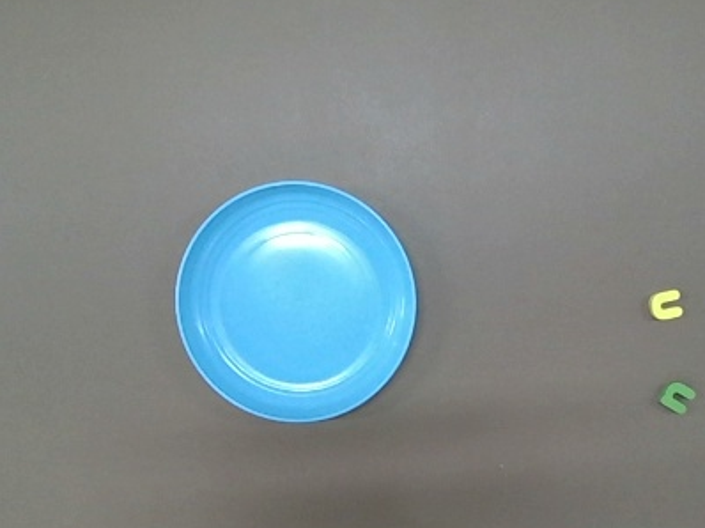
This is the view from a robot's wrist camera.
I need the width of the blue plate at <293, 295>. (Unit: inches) 7.7 in
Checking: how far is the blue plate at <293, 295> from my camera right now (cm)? 57.9 cm
